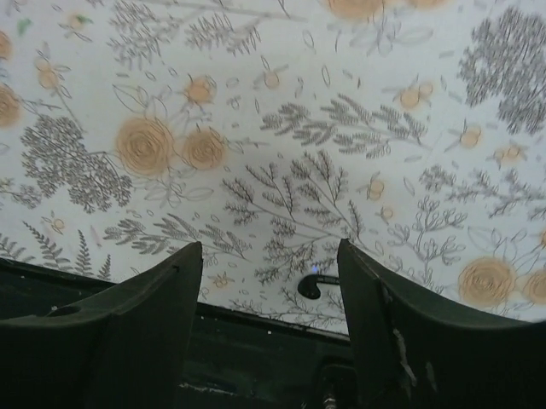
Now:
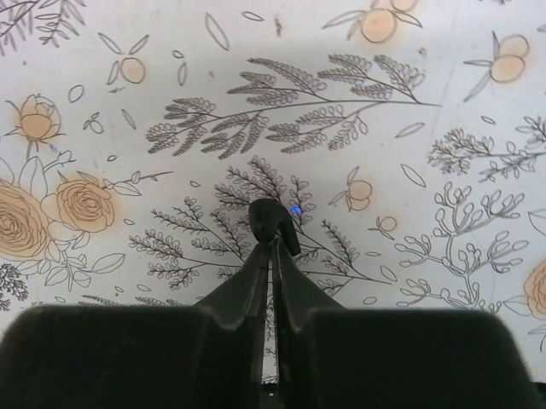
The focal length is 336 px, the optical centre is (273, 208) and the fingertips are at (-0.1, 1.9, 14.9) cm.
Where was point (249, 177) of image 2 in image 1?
[314, 160]
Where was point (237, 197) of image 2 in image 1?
[303, 171]
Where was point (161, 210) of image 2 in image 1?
[251, 167]
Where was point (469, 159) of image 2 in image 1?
[441, 185]
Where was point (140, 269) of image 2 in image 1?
[219, 204]
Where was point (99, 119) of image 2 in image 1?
[238, 101]
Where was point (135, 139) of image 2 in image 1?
[255, 118]
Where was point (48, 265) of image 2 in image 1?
[155, 184]
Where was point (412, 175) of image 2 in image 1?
[408, 186]
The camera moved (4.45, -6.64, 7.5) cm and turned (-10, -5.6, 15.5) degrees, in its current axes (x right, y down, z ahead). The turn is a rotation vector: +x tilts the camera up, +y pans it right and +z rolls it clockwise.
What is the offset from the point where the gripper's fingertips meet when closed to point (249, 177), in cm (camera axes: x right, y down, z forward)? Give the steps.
Match in image 1: (314, 160)
Lens distortion: small
With the camera's turn undone = (314, 160) rotated by (10, 5.6, -15.5) degrees = (327, 83)
Shift in y = 83 − 177 = -94 px
Pixels from centre = 83 − 208 = -125 px
Depth = (focal length × move down − pixels from centre × move ahead) / shift = (336 × (-6.64) − (-125) × 7.5) / (-94) = (-2231.04 − (-937.5)) / (-94) = -1293.54 / (-94) = 13.8 cm
Right of the camera = (x − centre x) × depth / focal length = (249 − 273) × 13.8 / 336 = -1.0 cm
Down from the camera = (y − centre y) × depth / focal length = (177 − 208) × 13.8 / 336 = -1.3 cm
From the fingertips = (right, down, depth) − fingertips = (-1.0, -1.3, 13.8) − (-0.1, 1.9, 14.9) = (-0.9, -3.2, -1.1) cm
Between the fingers? no
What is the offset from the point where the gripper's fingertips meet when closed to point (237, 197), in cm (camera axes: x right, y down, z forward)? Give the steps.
Match in image 1: (303, 171)
Lens distortion: small
With the camera's turn undone = (303, 171) rotated by (10, 5.6, -15.5) degrees = (318, 98)
Shift in y = 98 − 197 = -99 px
Pixels from centre = 98 − 208 = -110 px
Depth = (focal length × move down − pixels from centre × move ahead) / shift = (336 × (-6.64) − (-110) × 7.5) / (-99) = (-2231.04 − (-825)) / (-99) = -1406.04 / (-99) = 14.2 cm
Right of the camera = (x − centre x) × depth / focal length = (237 − 273) × 14.2 / 336 = -1.5 cm
Down from the camera = (y − centre y) × depth / focal length = (197 − 208) × 14.2 / 336 = -0.5 cm
From the fingertips = (right, down, depth) − fingertips = (-1.5, -0.5, 14.2) − (-0.1, 1.9, 14.9) = (-1.4, -2.4, -0.7) cm
Between the fingers? no
